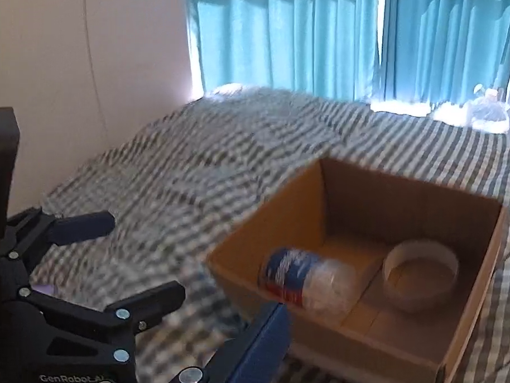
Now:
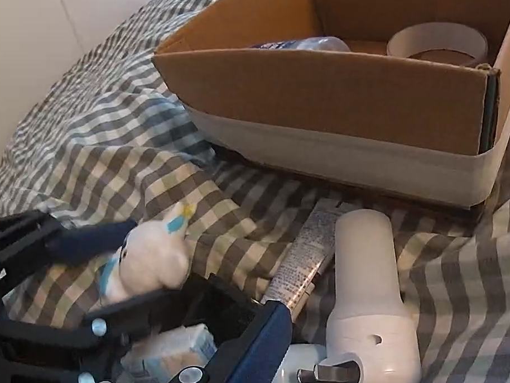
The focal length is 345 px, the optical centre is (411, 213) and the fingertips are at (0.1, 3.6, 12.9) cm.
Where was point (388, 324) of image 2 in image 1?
out of view
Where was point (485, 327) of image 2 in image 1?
out of view
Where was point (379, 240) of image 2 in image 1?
out of view
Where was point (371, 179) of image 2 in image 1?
out of view
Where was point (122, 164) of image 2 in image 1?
[180, 336]
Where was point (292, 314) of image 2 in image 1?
out of view
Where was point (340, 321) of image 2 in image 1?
out of view
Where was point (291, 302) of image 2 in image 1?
out of view
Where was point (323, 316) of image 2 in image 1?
out of view
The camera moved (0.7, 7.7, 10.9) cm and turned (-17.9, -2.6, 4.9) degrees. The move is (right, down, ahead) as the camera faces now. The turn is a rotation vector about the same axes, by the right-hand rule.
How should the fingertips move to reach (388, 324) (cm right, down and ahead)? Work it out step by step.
Same point in image 1: out of view, so can't triangulate
Depth by eye: about 14.5 cm
Right of the camera: about -1.0 cm
Down from the camera: about 4.9 cm
Offset = (right, down, depth) - fingertips = (-1.0, 4.9, 14.5) - (0.1, 3.6, 12.9) = (-1.1, 1.3, 1.6) cm
Would closing now pinch that exact spot? maybe
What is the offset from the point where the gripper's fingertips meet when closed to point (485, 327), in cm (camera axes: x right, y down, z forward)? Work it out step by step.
Same point in image 1: out of view, so can't triangulate
Depth by eye: about 15.3 cm
Right of the camera: about 3.4 cm
Down from the camera: about 5.4 cm
Offset = (right, down, depth) - fingertips = (3.4, 5.4, 15.3) - (0.1, 3.6, 12.9) = (3.3, 1.8, 2.4) cm
Would closing now pinch that exact spot? no
